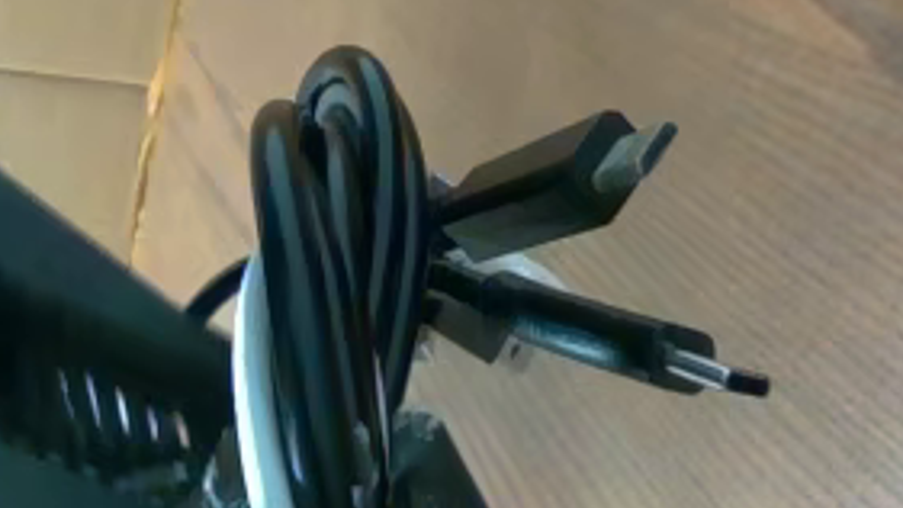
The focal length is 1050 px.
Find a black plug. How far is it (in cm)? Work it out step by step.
Location: (551, 191)
Endpoints: (540, 138), (581, 233)
Apparent size = sqrt((581 - 540)^2 + (233 - 138)^2) = 103 px
True size ≈ 1.3 cm
Distance from the camera = focal length * true size / apparent size = 1050 * 1.3 / 103 = 13.3 cm
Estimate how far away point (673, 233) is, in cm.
27.5
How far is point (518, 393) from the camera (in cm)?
33.6
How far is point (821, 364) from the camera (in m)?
0.225
